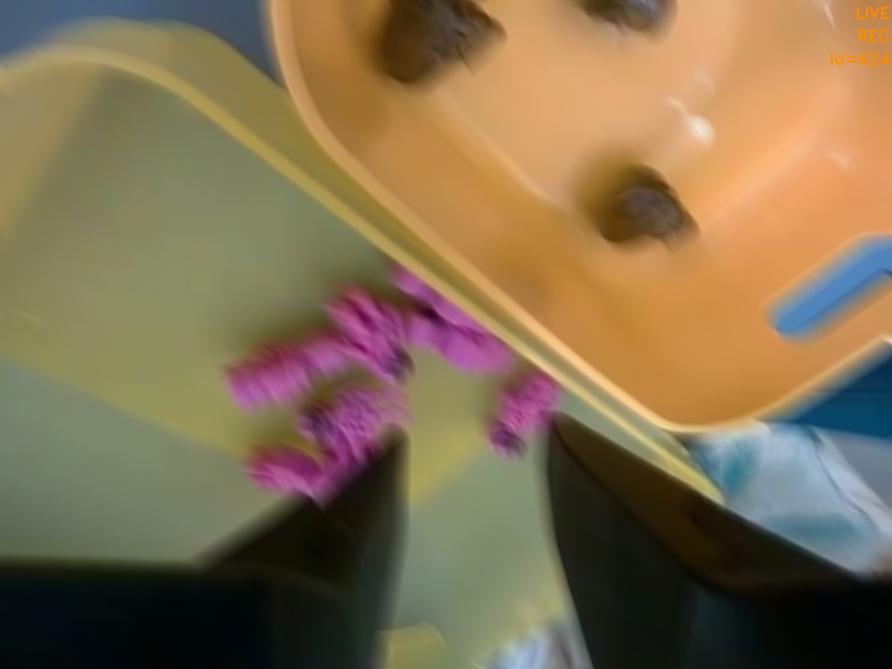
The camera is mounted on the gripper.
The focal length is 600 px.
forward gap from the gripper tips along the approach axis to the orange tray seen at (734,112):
7.3cm
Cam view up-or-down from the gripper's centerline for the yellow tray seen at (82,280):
Up
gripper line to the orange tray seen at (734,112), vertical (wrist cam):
Up by 5.8cm
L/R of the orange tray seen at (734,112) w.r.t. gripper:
Right
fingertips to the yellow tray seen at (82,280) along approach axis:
5.6cm
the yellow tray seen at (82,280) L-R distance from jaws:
Left by 9.4cm
